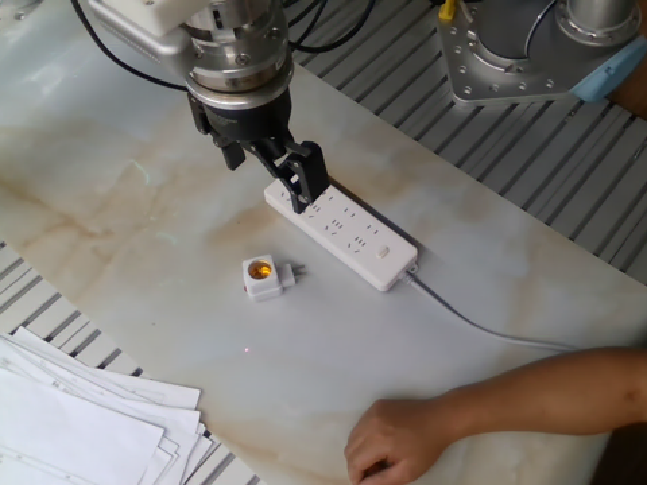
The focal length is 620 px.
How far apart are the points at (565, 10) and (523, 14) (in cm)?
8.5
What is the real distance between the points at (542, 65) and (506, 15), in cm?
9.2
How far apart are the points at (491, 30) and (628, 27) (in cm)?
22.1
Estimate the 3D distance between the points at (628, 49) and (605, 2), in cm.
9.5
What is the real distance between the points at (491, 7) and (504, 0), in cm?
3.5
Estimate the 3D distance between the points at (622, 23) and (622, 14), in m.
0.018
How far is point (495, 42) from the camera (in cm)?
97.8
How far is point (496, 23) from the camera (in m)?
0.950
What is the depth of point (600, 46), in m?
0.829
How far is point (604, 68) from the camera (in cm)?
85.0
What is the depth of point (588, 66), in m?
0.862
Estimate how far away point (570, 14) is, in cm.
82.5
